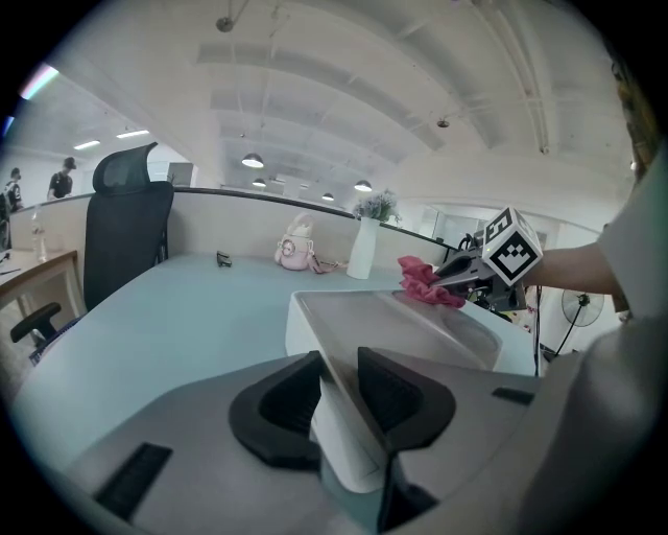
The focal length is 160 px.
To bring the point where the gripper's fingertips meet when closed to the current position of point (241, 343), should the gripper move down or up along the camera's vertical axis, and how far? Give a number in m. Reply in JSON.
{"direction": "down", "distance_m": 0.055}

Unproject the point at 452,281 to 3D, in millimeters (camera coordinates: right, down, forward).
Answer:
(198, 23, 228)

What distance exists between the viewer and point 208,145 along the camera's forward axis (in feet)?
9.500

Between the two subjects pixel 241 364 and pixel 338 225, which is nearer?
pixel 241 364

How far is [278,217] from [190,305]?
0.462m

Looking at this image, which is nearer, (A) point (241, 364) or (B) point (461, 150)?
(A) point (241, 364)

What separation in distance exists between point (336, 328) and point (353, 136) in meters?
4.658

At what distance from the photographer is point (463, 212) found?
12.434ft

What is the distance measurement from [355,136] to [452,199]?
280.0cm

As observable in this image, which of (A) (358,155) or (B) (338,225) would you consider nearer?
(B) (338,225)

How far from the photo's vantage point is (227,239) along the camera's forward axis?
541 mm

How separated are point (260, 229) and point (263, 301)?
38.0cm

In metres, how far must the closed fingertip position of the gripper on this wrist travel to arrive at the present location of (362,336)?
0.035

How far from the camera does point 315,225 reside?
0.672 m

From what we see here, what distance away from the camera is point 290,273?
51.8 centimetres

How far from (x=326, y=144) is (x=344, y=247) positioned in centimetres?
447.3

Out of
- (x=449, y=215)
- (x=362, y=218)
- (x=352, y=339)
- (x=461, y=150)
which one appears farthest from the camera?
(x=449, y=215)

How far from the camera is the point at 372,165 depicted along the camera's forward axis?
4298 mm

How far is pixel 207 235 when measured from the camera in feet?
1.650

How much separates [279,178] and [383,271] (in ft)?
19.180

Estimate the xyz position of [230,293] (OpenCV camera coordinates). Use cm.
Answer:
(-23.6, 5.6, 31.4)

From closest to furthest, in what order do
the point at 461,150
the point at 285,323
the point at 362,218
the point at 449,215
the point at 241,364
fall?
the point at 241,364
the point at 285,323
the point at 362,218
the point at 461,150
the point at 449,215

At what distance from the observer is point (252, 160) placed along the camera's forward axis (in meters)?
2.949

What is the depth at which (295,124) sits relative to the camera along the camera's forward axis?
3036mm

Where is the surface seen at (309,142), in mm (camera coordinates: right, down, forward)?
(-710, -3510, 3674)

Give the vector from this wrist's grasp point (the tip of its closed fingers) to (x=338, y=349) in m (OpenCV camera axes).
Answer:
(-0.005, 0.013, 0.010)

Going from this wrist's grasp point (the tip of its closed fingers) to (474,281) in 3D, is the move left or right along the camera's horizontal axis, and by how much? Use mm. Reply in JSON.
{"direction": "right", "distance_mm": 216}
